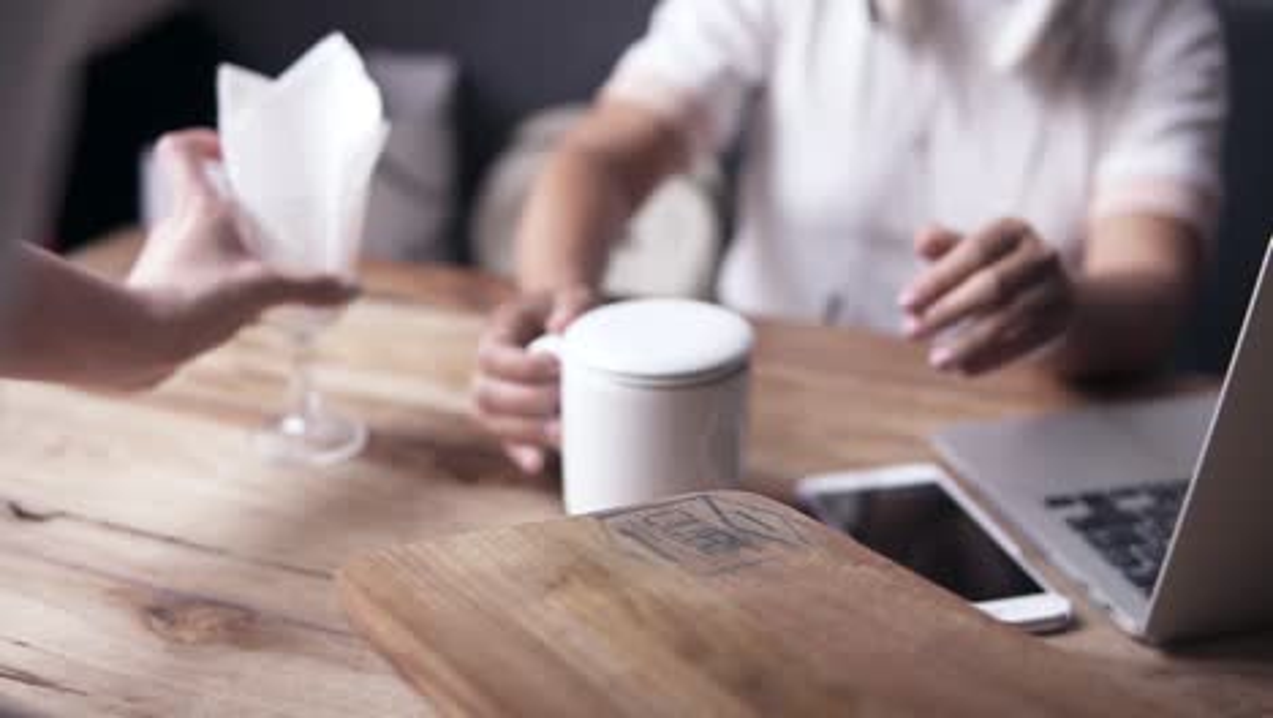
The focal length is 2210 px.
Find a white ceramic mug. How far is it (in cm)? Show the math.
Position in the image: (651, 401)
Endpoints: (583, 512), (711, 305)
Apparent size = √((711 − 583)² + (512 − 305)²) = 243 px
Physical size ≈ 11.3 cm
Depth = focal length × physical size ÷ apparent size = 2210 × 11.3 ÷ 243 = 102.8 cm
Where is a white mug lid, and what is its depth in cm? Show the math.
Position in the image: (659, 338)
Endpoints: (567, 338), (752, 338)
Apparent size = 752 − 567 = 185 px
Physical size ≈ 8.6 cm
Depth = focal length × physical size ÷ apparent size = 2210 × 8.6 ÷ 185 = 102.7 cm
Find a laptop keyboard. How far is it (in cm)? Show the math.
Position in the image: (1127, 526)
Endpoints: (1045, 501), (1170, 539)
Apparent size = √((1170 − 1045)² + (539 − 501)²) = 131 px
Physical size ≈ 6.5 cm
Depth = focal length × physical size ÷ apparent size = 2210 × 6.5 ÷ 131 = 109.7 cm
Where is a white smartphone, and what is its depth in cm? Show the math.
Position in the image: (937, 539)
Endpoints: (809, 477), (1073, 616)
Apparent size = √((1073 − 809)² + (616 − 477)²) = 298 px
Physical size ≈ 14.6 cm
Depth = focal length × physical size ÷ apparent size = 2210 × 14.6 ÷ 298 = 108.3 cm
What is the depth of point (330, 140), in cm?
110.3
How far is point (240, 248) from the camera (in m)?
1.12
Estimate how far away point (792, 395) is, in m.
1.25
